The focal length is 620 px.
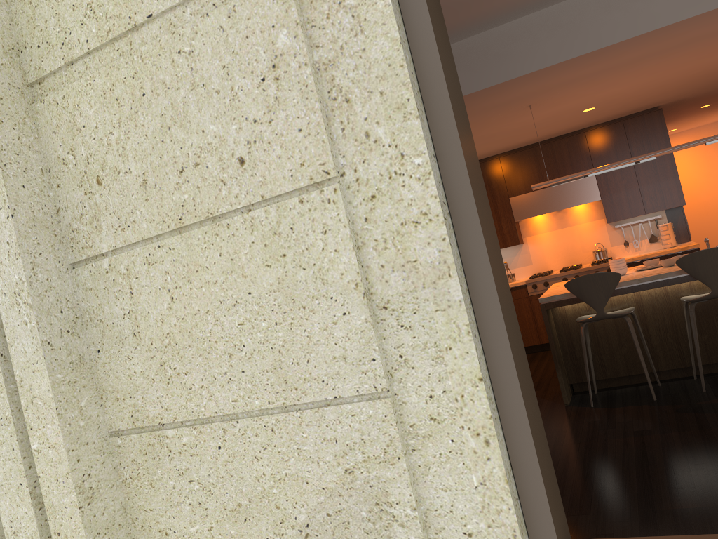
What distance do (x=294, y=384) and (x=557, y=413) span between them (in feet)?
12.8

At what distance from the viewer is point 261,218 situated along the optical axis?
161 cm

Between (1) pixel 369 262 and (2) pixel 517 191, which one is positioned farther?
(2) pixel 517 191

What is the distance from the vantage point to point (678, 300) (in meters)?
5.04

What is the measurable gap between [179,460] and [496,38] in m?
3.92

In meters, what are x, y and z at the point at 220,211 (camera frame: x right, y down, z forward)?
(-0.37, -0.16, 1.67)

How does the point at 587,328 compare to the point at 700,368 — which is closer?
the point at 700,368

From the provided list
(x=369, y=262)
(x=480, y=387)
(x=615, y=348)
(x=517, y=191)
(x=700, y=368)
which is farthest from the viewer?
(x=517, y=191)

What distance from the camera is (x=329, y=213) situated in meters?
1.53

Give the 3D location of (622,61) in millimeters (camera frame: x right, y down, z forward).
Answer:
(2063, -1625, 4859)

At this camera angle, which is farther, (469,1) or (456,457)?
(469,1)

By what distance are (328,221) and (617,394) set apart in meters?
4.36

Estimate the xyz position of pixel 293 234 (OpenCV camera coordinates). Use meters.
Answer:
(-0.17, -0.09, 1.58)

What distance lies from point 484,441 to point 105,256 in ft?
4.03

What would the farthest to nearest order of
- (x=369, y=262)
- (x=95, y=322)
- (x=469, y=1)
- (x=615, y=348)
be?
(x=615, y=348) > (x=469, y=1) > (x=95, y=322) > (x=369, y=262)

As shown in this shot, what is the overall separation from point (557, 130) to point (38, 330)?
678 cm

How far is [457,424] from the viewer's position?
4.80 ft

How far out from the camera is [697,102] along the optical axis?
781 centimetres

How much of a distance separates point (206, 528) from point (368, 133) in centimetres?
120

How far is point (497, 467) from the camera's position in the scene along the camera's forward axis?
143 centimetres

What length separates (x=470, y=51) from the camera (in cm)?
469

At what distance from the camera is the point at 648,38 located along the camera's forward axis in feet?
14.4

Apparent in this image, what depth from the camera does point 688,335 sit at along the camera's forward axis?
196 inches
